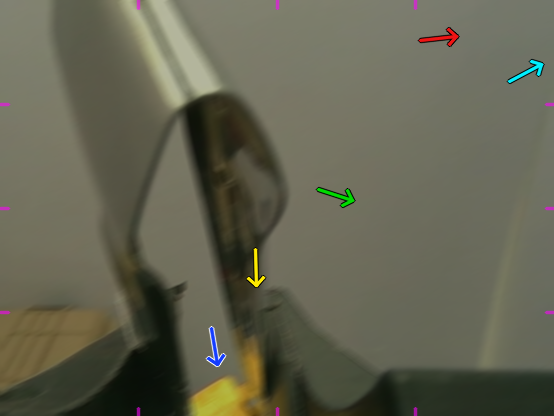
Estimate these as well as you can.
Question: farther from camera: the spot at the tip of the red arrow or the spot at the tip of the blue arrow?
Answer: The spot at the tip of the blue arrow is the farther one.

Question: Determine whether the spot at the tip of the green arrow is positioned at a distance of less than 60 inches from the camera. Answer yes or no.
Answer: Yes

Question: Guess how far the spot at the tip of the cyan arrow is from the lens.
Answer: Depth: 24.9 inches.

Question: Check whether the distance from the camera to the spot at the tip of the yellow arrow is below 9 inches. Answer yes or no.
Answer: Yes

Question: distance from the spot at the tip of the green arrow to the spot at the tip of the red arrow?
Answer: 9.2 inches or so.

